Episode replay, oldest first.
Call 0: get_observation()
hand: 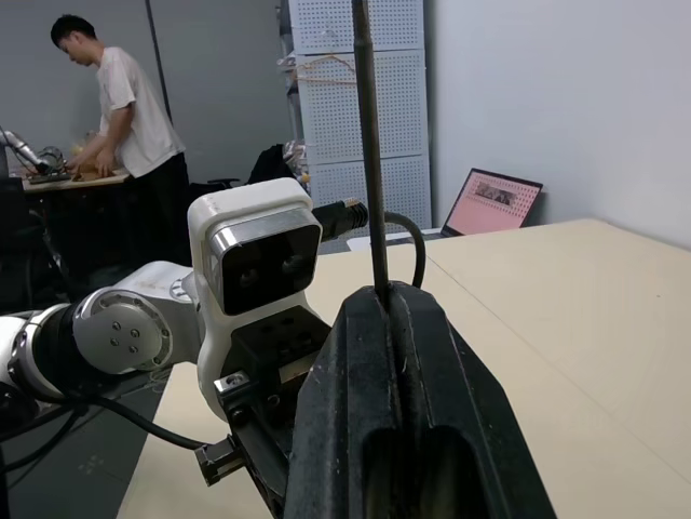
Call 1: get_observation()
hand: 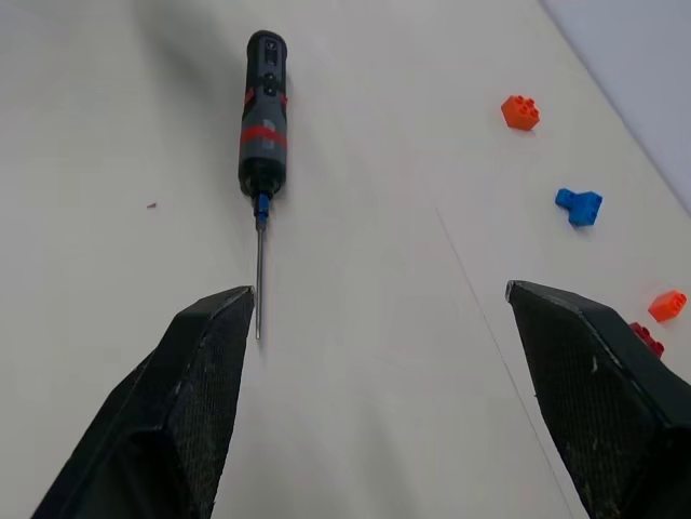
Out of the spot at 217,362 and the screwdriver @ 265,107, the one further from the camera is the screwdriver @ 265,107.
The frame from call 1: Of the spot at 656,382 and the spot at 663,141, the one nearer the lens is the spot at 656,382.
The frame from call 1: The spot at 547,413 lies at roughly 8.4 centimetres from the camera.
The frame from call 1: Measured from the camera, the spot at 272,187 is 29.5 centimetres away.
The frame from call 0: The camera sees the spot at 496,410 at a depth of 6.2 centimetres.
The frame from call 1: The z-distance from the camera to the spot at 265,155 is 28.7 centimetres.
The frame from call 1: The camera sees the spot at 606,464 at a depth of 6.6 centimetres.
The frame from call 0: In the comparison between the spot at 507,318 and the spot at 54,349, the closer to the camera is the spot at 54,349.
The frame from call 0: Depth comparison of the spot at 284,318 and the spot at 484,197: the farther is the spot at 484,197.
